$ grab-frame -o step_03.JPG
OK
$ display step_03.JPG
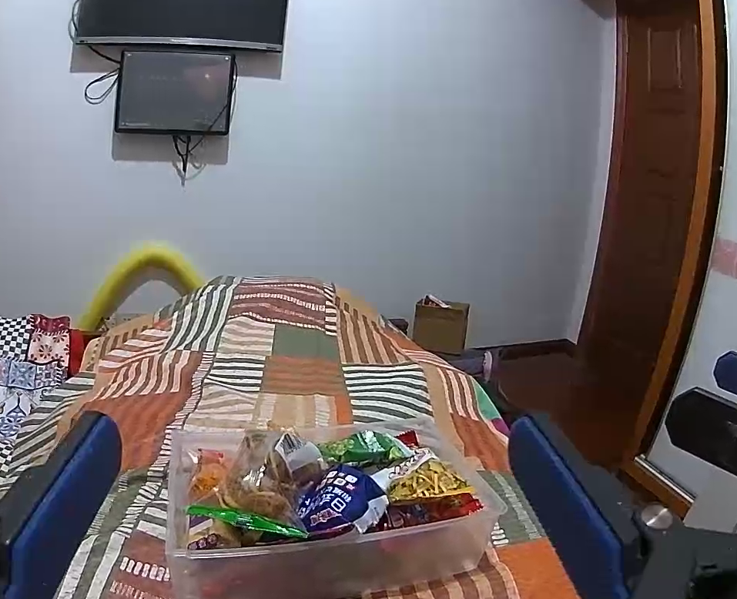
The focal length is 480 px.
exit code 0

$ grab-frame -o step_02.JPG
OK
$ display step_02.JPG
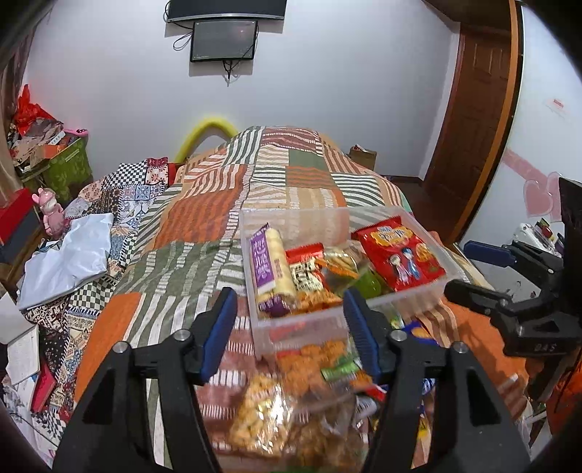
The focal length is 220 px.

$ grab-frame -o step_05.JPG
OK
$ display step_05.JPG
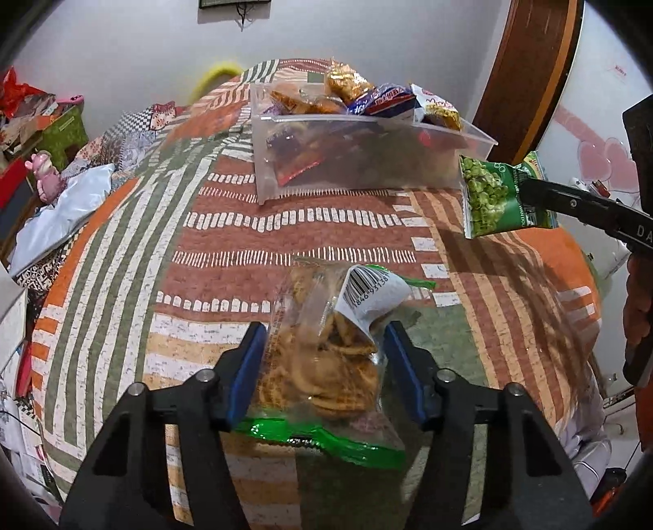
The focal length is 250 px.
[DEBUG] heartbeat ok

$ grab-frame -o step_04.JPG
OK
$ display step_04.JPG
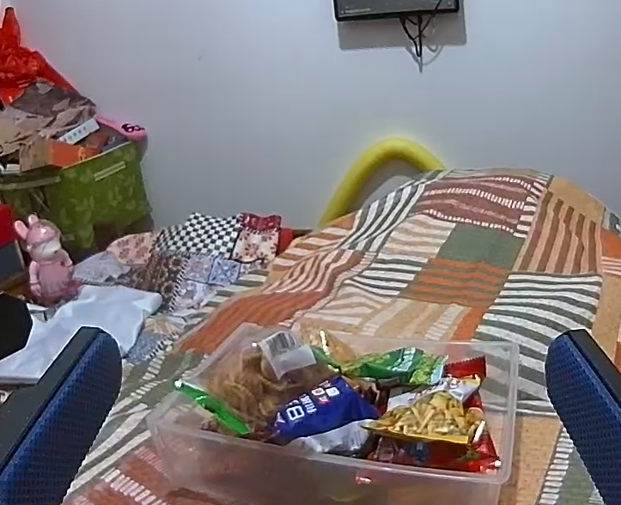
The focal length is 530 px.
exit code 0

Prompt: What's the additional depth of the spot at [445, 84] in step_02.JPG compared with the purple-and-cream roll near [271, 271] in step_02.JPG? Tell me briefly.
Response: Estimated 1.23 m.

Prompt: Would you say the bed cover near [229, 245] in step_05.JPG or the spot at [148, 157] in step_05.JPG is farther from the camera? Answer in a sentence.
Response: That's the spot at [148, 157] in step_05.JPG.

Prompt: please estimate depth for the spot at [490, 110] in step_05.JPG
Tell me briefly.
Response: Looks like 1.55 m.

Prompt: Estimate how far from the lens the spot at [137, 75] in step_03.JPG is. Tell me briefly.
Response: Roughly 1.29 m.

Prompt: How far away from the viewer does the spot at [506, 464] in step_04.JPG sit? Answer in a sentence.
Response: The depth is 0.29 m.

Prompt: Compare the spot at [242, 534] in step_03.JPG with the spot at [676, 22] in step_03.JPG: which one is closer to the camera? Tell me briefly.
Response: Closer: the spot at [242, 534] in step_03.JPG

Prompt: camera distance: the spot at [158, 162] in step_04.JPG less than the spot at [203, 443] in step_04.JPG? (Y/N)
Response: N

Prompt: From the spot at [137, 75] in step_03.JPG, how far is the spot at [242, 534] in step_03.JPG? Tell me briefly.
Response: About 1.49 m.

